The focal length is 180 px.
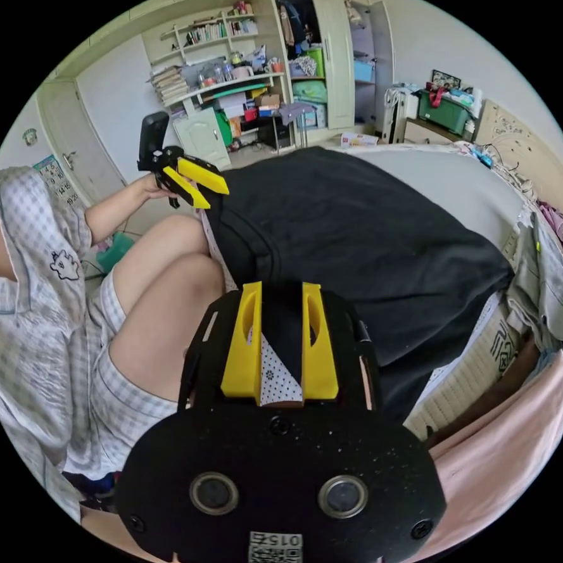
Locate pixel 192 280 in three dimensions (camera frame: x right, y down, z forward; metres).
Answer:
(-0.124, -0.003, 0.229)

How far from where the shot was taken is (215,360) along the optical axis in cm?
6.8

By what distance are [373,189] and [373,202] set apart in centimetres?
4.4

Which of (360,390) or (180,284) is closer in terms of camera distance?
(360,390)

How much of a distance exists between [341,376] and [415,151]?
2.674 feet

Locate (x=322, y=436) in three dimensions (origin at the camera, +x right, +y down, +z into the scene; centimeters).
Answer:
(1.2, 4.5, 3.9)

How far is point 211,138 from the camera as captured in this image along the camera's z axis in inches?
59.49

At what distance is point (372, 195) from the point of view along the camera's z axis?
0.252 metres

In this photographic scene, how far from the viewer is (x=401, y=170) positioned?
34.3cm

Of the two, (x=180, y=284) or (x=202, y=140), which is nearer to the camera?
(x=180, y=284)

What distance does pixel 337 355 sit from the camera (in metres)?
0.069

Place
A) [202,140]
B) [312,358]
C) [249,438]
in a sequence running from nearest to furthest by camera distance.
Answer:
[249,438] < [312,358] < [202,140]

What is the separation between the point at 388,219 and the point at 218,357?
26.4 cm

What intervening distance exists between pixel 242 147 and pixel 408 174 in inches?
103.79

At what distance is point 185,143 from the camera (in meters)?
1.427

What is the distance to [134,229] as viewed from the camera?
1.358m

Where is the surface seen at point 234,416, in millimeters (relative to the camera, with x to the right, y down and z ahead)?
(-15, 41, 44)

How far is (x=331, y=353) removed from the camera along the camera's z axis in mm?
71

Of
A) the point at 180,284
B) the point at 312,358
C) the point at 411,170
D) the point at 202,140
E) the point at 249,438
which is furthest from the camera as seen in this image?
the point at 202,140

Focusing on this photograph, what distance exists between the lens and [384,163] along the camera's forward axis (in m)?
0.366

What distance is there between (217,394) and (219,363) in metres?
0.013

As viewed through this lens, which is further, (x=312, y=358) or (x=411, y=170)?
(x=411, y=170)
